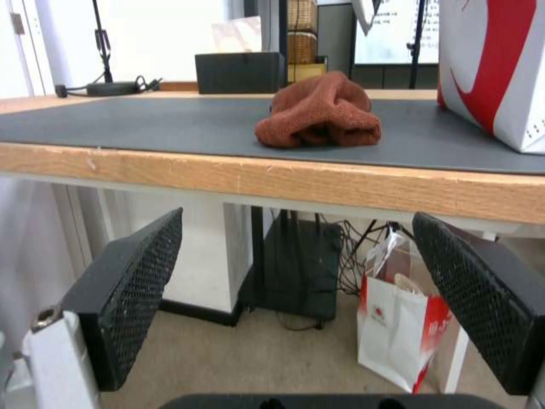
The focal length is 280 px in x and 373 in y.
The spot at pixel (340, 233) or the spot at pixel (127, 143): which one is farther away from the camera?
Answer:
The spot at pixel (340, 233)
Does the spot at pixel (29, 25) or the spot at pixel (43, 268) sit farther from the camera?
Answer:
The spot at pixel (43, 268)
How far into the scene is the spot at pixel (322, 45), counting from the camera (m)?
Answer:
2.466 m
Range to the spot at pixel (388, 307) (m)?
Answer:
0.952 m
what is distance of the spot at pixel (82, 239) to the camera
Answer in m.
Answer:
1.135 m
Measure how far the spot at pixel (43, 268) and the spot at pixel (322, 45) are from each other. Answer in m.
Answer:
2.311 m
